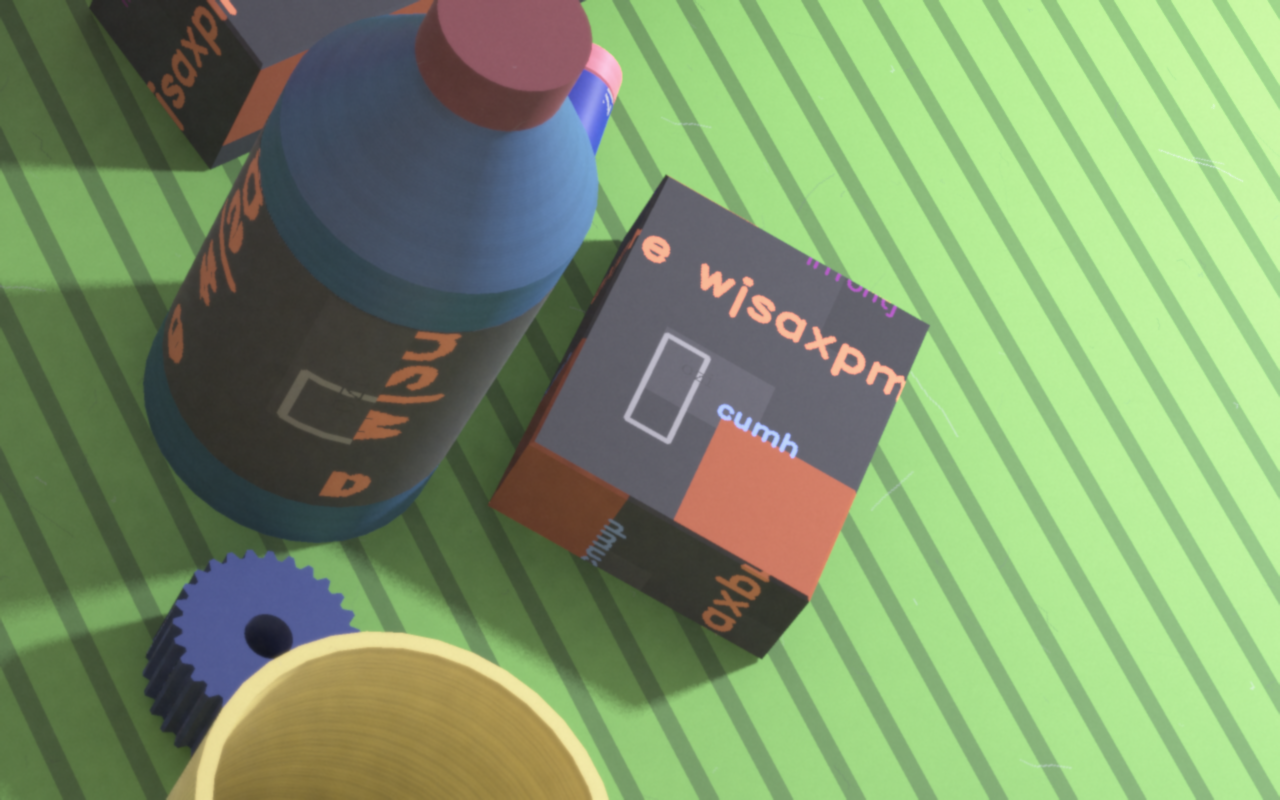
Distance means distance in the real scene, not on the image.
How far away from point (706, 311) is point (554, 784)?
17.0cm

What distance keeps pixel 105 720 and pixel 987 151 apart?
27.4cm

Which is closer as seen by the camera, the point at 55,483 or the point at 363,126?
the point at 363,126

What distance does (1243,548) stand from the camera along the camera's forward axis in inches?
37.90

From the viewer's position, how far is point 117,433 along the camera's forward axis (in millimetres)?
869

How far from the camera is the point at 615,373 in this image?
2.917ft

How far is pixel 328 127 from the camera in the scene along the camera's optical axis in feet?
2.608

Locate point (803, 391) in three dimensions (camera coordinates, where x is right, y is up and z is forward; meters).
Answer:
(0.035, 0.002, 0.905)

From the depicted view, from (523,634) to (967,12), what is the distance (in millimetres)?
222

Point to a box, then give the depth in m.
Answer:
(712, 418), 0.892 m

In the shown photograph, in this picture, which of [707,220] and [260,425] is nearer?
[260,425]

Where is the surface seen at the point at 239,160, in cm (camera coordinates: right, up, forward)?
(-8.6, 5.1, 91.6)

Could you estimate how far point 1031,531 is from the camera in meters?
0.943

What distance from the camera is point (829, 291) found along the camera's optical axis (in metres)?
0.922

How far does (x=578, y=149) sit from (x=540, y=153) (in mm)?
17

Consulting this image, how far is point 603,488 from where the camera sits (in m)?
0.874

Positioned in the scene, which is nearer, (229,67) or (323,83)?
(323,83)

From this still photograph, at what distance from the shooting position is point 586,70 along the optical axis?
94.0 centimetres
